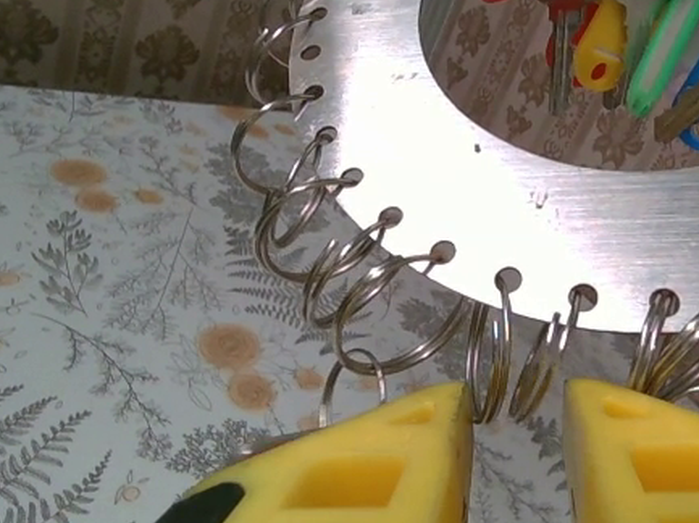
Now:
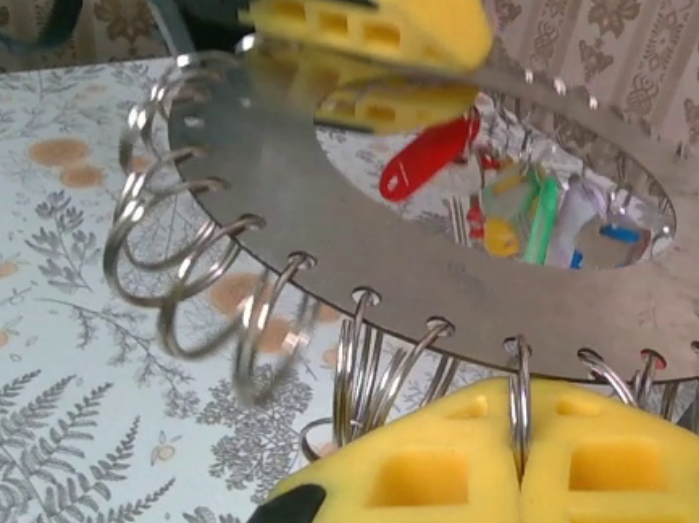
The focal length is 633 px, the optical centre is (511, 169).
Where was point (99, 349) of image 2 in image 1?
[83, 375]
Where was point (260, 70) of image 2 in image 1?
moved
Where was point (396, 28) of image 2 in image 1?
moved
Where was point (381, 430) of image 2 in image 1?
on the gripper
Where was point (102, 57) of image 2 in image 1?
[129, 89]
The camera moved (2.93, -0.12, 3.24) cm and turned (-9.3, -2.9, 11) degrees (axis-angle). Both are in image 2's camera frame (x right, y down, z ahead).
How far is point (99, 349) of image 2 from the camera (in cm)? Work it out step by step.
In image 1: (83, 375)
Lens distortion: small
With the camera's turn undone = (83, 375) rotated by (9.3, 2.9, -11) degrees = (180, 330)
Shift in x = 180 - 99 = 81 px
Pixels from centre = 180 - 511 = -331 px
Depth = (focal length * move right - pixels from centre * move ahead) / shift = (633 * 2.93 - (-331) * 3.24) / 81 = (1854.69 - (-1072.44)) / 81 = 2927.13 / 81 = 36.1 cm
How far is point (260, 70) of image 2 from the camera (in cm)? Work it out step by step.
In image 1: it moved, so can't triangulate
Depth ≈ 15.1 cm
